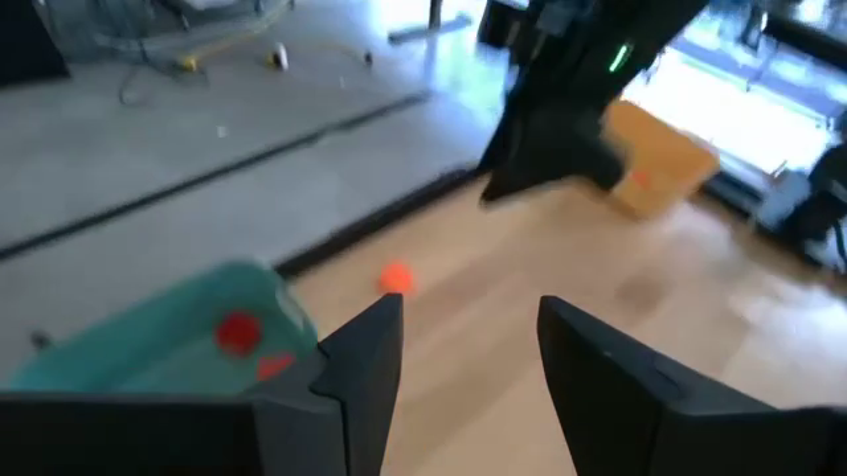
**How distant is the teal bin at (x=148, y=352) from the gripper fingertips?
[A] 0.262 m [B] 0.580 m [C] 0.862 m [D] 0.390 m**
[D] 0.390 m

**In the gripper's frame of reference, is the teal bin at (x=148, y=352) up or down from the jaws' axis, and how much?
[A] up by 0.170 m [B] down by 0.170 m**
[B] down by 0.170 m

